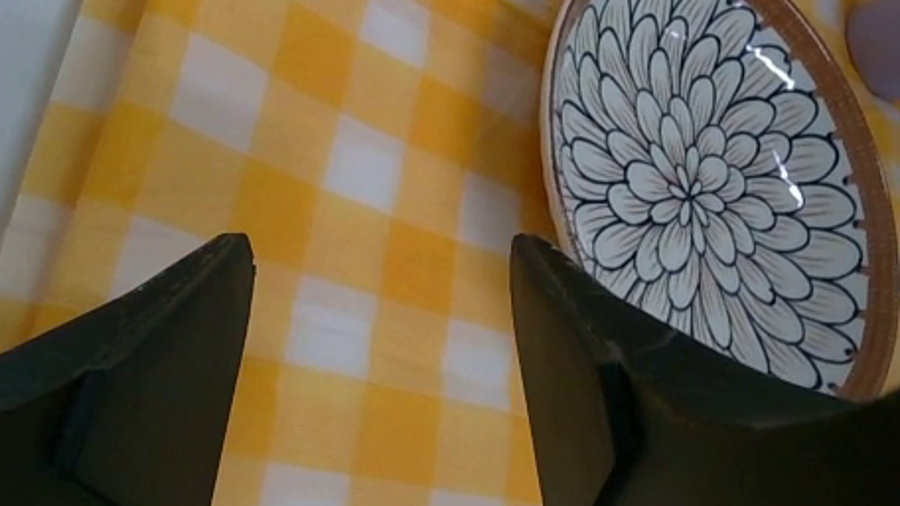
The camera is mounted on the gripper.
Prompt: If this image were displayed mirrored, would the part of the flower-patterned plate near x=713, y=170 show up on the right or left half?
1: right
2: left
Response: 2

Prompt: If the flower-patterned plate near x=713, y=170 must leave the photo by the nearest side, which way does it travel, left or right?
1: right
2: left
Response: 1

